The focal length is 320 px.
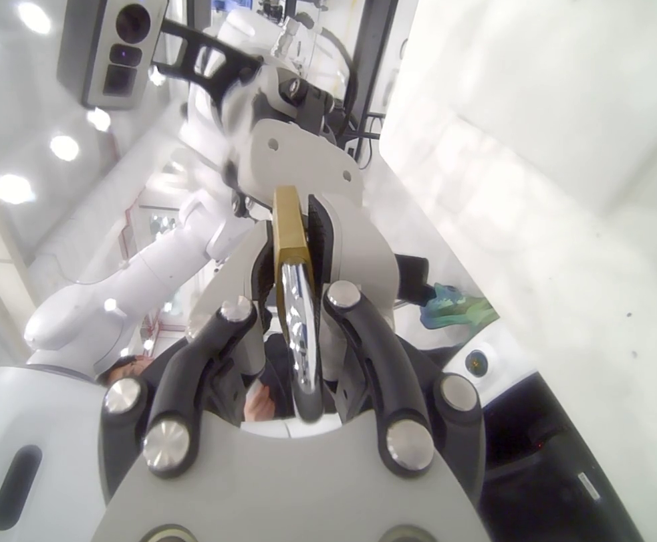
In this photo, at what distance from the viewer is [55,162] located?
3748 mm

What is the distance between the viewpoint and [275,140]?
5.46 inches

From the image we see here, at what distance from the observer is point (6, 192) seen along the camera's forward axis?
3176mm

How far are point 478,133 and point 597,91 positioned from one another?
118mm

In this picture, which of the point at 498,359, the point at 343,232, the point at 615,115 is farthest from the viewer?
the point at 498,359

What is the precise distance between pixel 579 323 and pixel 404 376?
0.675ft

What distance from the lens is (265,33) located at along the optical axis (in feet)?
0.778

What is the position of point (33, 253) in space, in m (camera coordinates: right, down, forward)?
(-3.893, -0.188, 3.774)

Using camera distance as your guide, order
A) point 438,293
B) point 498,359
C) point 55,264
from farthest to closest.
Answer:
point 55,264, point 438,293, point 498,359

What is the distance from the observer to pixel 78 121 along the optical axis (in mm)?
3984

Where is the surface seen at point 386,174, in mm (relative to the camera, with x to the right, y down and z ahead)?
(385, -642, 2141)

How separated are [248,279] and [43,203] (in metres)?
5.302

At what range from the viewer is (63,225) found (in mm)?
4185

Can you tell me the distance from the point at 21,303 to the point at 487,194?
4.720 meters

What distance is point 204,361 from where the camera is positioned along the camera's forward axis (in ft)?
0.243

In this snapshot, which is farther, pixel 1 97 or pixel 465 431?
pixel 1 97

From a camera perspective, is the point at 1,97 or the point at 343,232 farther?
the point at 1,97

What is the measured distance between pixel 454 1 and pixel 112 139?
6.066 m

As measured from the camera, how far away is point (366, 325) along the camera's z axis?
0.278 feet

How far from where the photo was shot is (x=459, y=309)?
1.113 meters

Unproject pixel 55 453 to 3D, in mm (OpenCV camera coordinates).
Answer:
(-259, 176, 289)

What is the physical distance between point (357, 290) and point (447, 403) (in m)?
0.034
